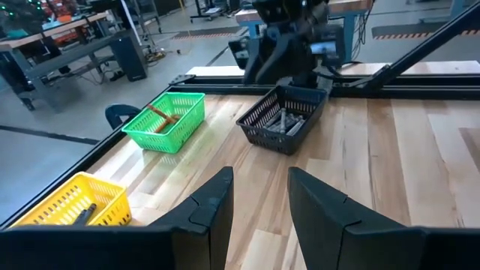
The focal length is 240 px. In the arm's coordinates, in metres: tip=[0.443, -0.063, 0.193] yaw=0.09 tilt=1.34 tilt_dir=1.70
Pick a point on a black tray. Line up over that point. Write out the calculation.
Black tray: at (258, 128)
Spot straight below the gripper: below the image
Offset right in the image ~ -0.006 m
Offset up in the image ~ 0.259 m
Image right, in the arm's axes = (cos(yaw), sin(yaw)) = (cos(0.09), sin(0.09)) = (0.996, 0.090)
Image up, in the arm's axes = (-sin(yaw), cos(yaw)) = (-0.090, 0.996)
Move = offset right * image right + offset up * image up = -0.006 * (0.996, 0.090) + 0.259 * (-0.090, 0.996) = (-0.029, 0.257) m
Goal = tip + move = (0.443, -0.063) + (-0.029, 0.257) = (0.414, 0.194) m
Length of the move = sqrt((-0.029)**2 + 0.257**2) = 0.259 m
Lined up before moving (within 0.02 m)? 0.259 >= 0.02, so no
